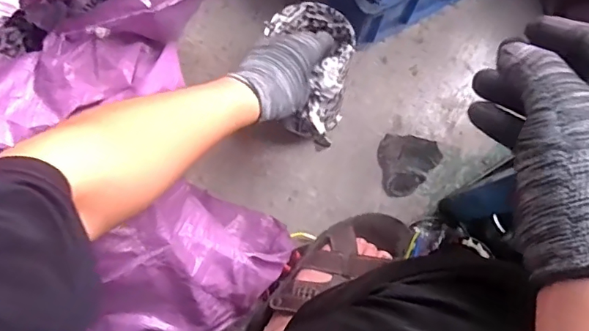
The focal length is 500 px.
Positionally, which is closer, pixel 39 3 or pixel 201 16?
pixel 39 3

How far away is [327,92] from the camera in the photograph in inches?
25.03

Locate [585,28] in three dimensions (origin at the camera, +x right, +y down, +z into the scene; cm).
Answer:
(16.5, -7.8, 27.8)

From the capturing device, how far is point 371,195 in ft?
2.65

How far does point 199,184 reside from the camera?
826mm

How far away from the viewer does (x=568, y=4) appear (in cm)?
81.8

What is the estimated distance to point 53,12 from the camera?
580 millimetres

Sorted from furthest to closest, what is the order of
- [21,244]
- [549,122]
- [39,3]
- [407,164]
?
[407,164]
[39,3]
[21,244]
[549,122]

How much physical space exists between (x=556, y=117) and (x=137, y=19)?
1.660 feet

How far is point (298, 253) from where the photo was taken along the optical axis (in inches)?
29.12

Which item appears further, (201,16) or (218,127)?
(201,16)

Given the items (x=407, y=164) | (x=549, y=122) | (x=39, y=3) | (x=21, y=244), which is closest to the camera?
(x=549, y=122)

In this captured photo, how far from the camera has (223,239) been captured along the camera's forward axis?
0.62 metres

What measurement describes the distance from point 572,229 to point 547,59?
8.9 cm

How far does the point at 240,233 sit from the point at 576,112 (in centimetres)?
61.4

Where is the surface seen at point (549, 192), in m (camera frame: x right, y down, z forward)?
(0.122, 0.013, 0.236)

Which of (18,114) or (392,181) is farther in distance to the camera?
(392,181)

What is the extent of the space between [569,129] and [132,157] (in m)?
0.32

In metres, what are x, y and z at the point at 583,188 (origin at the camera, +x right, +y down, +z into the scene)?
(0.133, 0.011, 0.227)

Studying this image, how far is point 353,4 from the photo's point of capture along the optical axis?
72.5 cm

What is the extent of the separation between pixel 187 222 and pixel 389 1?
421mm

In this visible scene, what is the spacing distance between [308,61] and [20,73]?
314 mm

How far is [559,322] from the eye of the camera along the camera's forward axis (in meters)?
0.23
